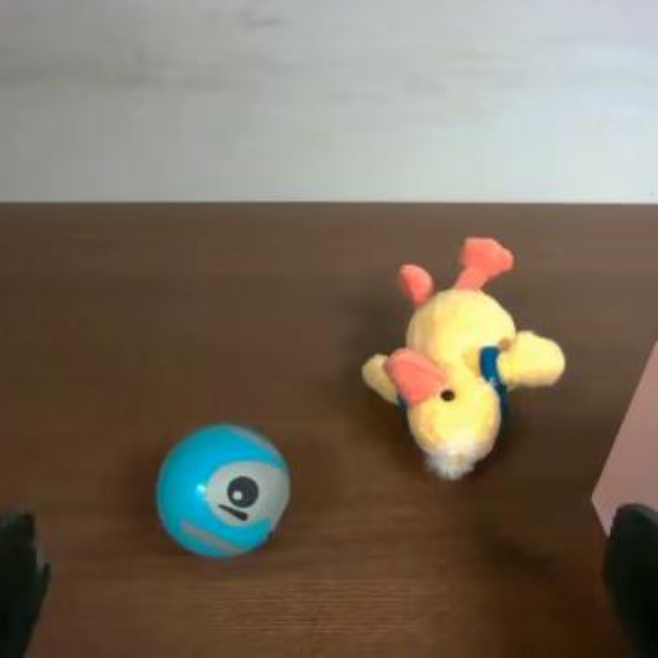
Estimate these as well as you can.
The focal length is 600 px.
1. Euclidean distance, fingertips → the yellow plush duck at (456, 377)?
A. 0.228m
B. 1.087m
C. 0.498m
A. 0.228m
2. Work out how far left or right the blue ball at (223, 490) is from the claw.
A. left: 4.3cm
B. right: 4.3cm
A. left: 4.3cm
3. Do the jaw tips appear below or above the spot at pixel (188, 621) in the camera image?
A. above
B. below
A. above
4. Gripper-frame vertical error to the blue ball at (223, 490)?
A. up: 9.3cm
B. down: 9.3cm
B. down: 9.3cm
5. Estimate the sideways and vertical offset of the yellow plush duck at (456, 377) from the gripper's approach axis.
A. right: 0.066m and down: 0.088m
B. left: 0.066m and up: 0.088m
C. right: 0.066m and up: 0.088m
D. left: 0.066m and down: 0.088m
A. right: 0.066m and down: 0.088m
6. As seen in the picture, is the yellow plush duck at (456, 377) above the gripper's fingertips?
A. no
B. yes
B. yes
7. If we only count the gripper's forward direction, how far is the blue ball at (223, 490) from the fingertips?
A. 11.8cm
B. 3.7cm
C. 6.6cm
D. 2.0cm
A. 11.8cm
